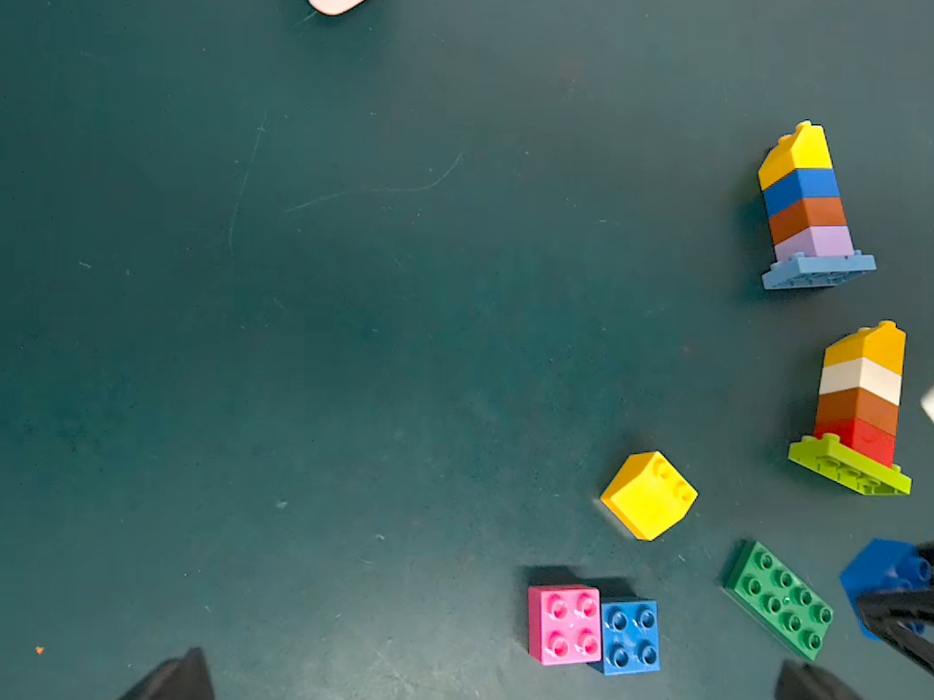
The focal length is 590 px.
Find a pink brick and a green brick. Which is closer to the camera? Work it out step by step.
Pink brick: pixel (564, 610), depth: about 29.3 cm
Green brick: pixel (764, 584), depth: about 33.4 cm
Depths: 29.3 < 33.4
Closer to the camera: pink brick
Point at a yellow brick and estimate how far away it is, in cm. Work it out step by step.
Location: (646, 496)
Opposite edges: (621, 468), (676, 523)
Apparent size = sqrt((676 - 621)^2 + (523 - 468)^2) = 78 px
Real size: about 3.9 cm
Depth = focal length * real size / apparent size = 590 * 3.9 / 78 = 29.5 cm
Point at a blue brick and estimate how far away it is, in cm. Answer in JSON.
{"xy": [629, 617], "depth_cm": 30.6}
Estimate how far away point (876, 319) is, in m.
0.409
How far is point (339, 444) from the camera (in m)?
0.293
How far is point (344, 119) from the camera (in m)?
0.327
